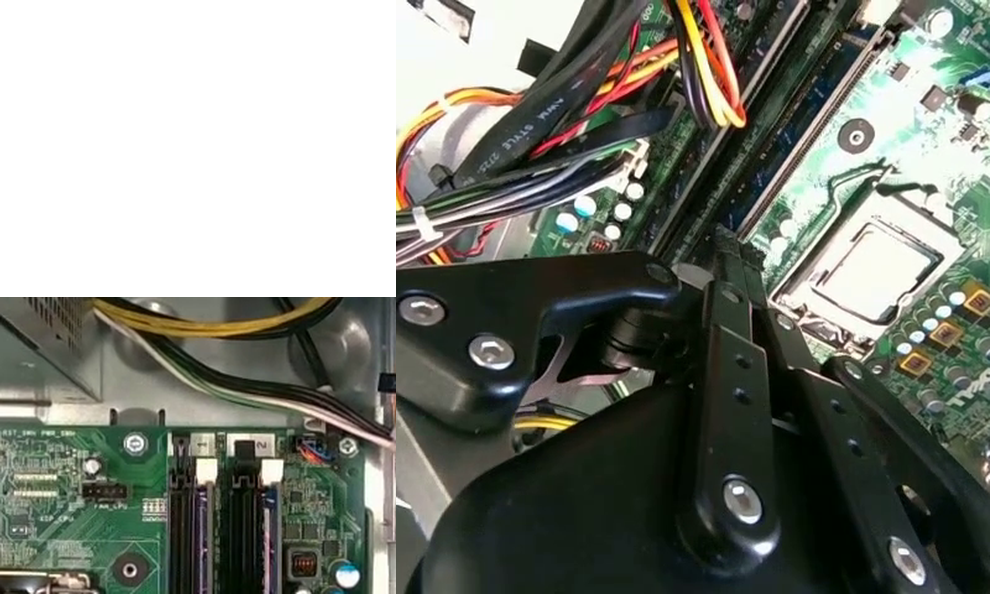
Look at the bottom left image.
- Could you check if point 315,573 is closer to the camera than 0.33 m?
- Yes.
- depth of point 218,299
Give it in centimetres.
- 20.4 cm, roughly.
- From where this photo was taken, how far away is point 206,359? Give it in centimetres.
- Looks like 19.8 cm.
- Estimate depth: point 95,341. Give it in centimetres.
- Looks like 18.7 cm.
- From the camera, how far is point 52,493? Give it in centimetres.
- Its depth is about 18.9 cm.
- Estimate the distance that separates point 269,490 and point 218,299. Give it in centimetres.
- I'd say 7.4 cm.
